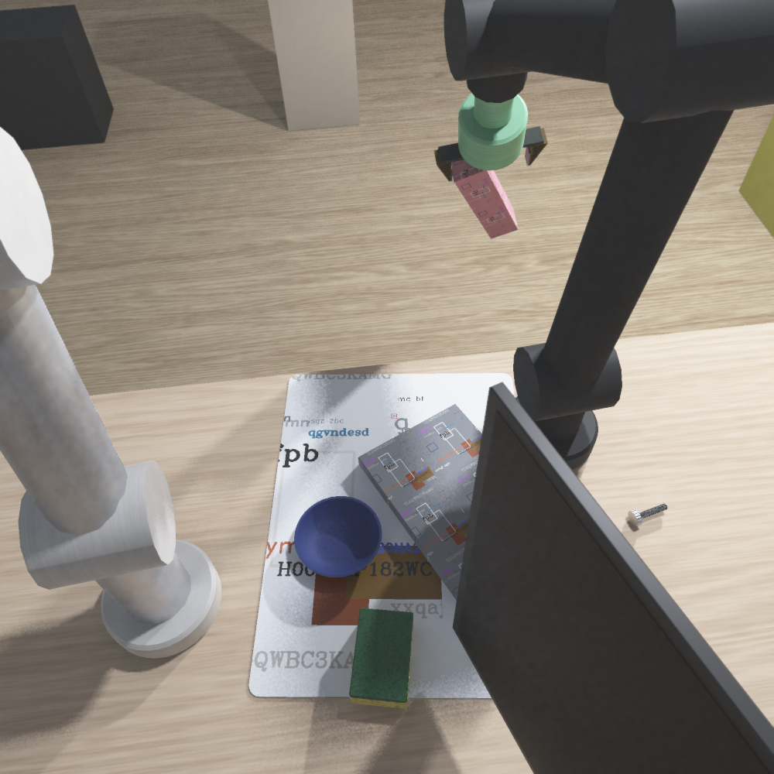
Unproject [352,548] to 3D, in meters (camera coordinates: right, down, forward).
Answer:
(-0.040, 0.187, 0.765)

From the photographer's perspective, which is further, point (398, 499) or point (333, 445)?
point (333, 445)

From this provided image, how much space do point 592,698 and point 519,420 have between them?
16.7cm

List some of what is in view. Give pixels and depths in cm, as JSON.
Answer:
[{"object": "sponge", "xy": [381, 658], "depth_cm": 66.3}, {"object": "bolt", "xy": [638, 516], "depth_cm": 76.6}]

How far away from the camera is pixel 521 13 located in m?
0.569

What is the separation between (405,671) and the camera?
2.147 feet

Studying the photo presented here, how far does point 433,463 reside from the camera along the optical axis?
32.18 inches

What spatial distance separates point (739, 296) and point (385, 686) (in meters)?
1.919

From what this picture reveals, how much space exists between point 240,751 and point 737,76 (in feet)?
2.275

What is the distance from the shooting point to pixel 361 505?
780 millimetres

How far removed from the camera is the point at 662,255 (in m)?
2.221

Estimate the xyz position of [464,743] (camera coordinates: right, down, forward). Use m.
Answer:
(0.075, 0.348, 0.643)

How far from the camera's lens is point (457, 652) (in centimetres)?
69.4

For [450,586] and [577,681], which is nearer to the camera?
[577,681]

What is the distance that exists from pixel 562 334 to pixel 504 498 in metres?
0.334

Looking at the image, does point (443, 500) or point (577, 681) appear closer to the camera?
point (577, 681)

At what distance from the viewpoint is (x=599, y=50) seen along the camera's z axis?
473 millimetres

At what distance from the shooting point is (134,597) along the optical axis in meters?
0.631
